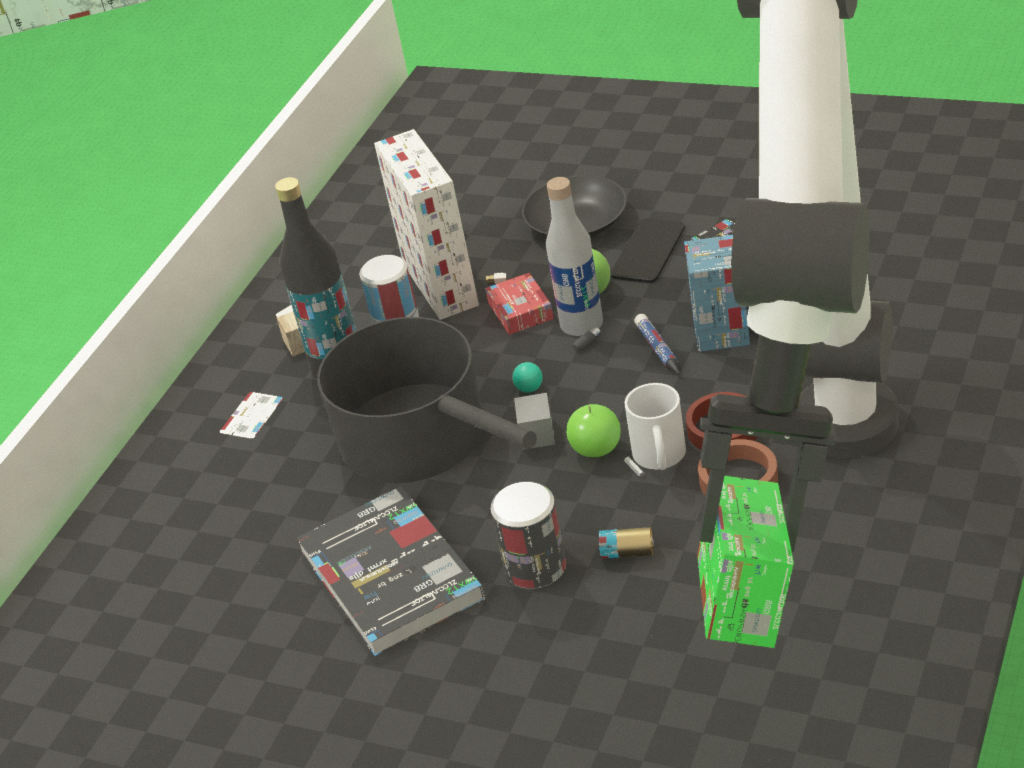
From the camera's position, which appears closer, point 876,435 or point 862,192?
point 876,435

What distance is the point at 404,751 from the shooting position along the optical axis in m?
1.997

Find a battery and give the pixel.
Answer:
(626, 542)

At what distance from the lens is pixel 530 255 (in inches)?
105.28

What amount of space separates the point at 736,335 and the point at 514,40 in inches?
90.79

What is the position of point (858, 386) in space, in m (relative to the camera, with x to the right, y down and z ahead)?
(0.416, 0.003, 2.201)

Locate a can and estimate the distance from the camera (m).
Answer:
(528, 535), 2.095 m

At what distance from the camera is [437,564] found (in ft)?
7.141

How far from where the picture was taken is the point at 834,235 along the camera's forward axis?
1.571 meters

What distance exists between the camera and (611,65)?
14.447 feet

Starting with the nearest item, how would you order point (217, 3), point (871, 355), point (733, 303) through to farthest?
point (871, 355), point (733, 303), point (217, 3)

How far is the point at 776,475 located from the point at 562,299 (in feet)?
1.401

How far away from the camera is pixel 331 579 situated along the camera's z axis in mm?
2185

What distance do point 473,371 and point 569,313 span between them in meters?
0.214

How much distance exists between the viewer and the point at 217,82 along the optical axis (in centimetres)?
464.6

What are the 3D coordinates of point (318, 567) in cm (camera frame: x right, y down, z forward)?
(-23.3, 22.1, 220.5)

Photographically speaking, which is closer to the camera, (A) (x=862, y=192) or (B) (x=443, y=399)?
(B) (x=443, y=399)

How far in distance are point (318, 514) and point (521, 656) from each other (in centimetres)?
37.7

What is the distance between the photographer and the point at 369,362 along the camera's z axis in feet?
8.002
